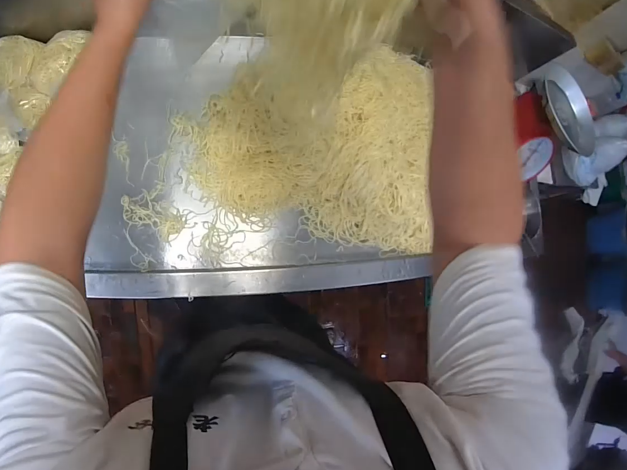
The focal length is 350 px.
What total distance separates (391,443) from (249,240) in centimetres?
55.5

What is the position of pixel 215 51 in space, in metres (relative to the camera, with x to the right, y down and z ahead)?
(-0.218, -0.440, 0.714)

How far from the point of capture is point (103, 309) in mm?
1278

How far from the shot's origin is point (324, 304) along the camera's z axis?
5.344 feet

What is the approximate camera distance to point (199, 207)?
2.248 ft

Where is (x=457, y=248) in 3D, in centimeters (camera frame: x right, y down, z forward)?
(14.8, 1.5, 32.8)

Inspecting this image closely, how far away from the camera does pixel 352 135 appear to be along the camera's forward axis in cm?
69.2

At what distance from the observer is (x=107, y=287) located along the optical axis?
0.585 m

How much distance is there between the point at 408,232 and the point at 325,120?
0.331 meters

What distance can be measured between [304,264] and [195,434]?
53.2 cm

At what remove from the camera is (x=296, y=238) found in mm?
742

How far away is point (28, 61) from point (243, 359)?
74.4 cm

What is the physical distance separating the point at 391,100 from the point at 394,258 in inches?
14.24

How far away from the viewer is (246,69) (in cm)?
63.5

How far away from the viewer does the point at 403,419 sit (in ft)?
0.762

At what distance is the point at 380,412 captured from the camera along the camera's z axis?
0.818ft

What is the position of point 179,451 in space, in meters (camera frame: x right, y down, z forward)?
(-0.086, 0.161, 0.200)

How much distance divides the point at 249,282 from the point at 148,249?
0.714 ft

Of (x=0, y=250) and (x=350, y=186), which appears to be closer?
(x=0, y=250)
